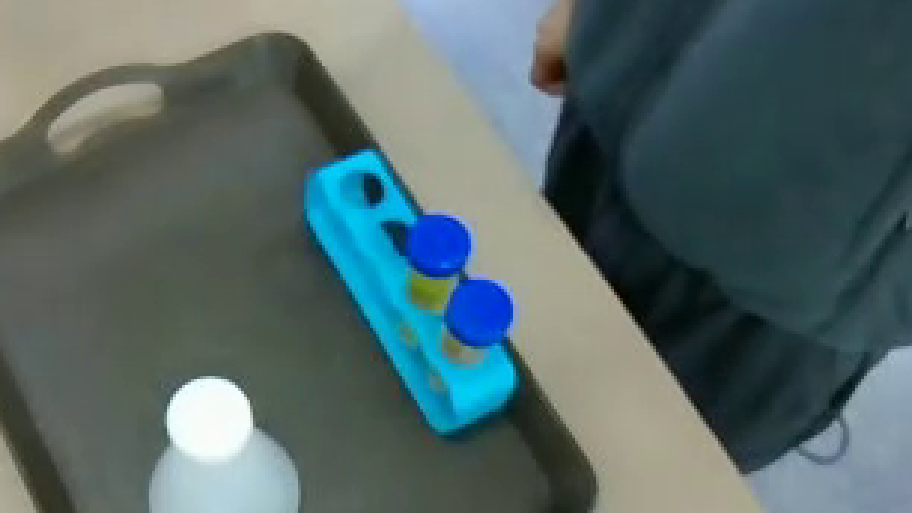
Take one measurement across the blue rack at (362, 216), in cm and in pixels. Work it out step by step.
Actual size ≈ 17.5 cm
Opposite edges: (331, 166), (486, 417)
Size in the image = sqrt((486 - 331)^2 + (417 - 166)^2) = 295 px
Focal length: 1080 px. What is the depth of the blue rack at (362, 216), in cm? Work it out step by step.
Depth = focal length * actual size / size in the image = 1080 * 17.5 / 295 = 64.1 cm
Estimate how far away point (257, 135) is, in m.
0.71
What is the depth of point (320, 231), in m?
0.67
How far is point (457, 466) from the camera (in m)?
0.63
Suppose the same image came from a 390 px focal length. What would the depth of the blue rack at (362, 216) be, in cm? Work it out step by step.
Depth = focal length * actual size / size in the image = 390 * 17.5 / 295 = 23.1 cm
